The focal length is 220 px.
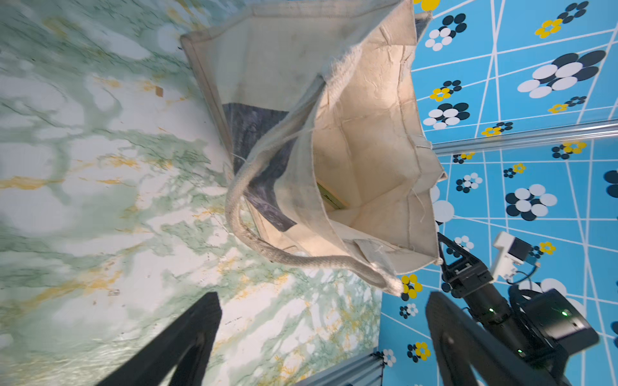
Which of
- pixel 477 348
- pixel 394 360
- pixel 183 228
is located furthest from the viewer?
pixel 394 360

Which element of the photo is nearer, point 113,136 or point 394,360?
point 113,136

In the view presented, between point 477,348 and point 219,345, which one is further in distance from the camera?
point 219,345

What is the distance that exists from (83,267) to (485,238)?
0.92 meters

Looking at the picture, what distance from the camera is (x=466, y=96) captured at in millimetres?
614

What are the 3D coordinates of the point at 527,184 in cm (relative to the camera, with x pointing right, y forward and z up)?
(65.3, 67.5, -0.8)

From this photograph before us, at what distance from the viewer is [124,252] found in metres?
0.25

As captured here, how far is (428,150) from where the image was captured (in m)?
0.32

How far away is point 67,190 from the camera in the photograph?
21.6 cm

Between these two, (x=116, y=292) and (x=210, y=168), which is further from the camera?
(x=210, y=168)

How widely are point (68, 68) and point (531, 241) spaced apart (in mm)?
1010

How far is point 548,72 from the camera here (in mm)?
503

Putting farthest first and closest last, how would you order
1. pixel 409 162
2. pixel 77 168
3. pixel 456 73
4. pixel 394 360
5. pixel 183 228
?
pixel 394 360
pixel 456 73
pixel 409 162
pixel 183 228
pixel 77 168

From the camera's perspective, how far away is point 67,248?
215 mm

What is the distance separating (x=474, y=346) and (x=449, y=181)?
2.848 ft

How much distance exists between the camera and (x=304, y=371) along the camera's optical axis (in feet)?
1.52

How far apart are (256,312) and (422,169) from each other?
35.7cm

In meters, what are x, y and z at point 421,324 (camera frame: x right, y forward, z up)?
(0.349, 0.731, -0.449)

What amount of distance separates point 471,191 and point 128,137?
3.007ft

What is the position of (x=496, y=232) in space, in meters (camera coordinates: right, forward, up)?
(0.566, 0.688, -0.151)

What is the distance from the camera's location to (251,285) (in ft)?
1.24

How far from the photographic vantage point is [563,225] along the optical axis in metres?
0.60

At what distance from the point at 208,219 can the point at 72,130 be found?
0.17 metres
